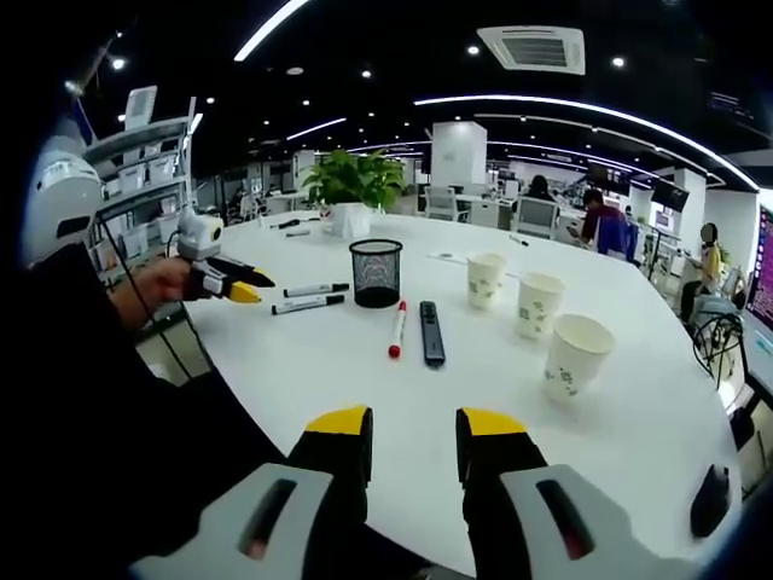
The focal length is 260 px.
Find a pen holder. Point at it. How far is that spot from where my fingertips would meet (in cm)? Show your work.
Where the fingertips would meet: pixel (425, 399), depth ≈ 12.8 cm
Pen holder: pixel (375, 256), depth ≈ 38.6 cm
Ahead = object depth − fingertip depth = 38.6 − 12.8 = 25.8 cm
Right of the fingertips ≈ -5.6 cm
Down from the fingertips ≈ -11.4 cm
Straight-line distance = √(ahead² + right² + down²) = √(25.8² + (-5.6)² + (-11.4)²) = 28.8 cm
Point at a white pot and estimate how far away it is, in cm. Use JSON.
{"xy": [350, 216], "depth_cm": 86.8}
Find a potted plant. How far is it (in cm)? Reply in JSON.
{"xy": [355, 184], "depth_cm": 78.1}
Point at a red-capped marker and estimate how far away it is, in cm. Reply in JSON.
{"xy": [395, 344], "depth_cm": 31.9}
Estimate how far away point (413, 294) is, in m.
0.475
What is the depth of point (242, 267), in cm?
37.6
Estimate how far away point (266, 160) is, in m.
5.288
